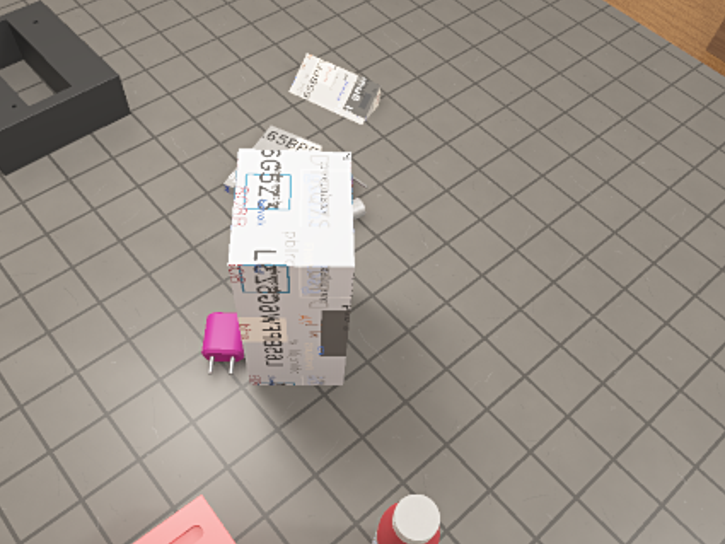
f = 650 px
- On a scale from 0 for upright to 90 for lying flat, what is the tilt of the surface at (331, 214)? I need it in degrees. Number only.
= 90
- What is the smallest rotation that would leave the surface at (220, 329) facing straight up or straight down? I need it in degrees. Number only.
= 1
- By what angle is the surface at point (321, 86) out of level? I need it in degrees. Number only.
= 35
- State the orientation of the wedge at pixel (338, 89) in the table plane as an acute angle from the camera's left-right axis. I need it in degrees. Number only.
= 30
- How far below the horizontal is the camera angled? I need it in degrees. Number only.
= 55
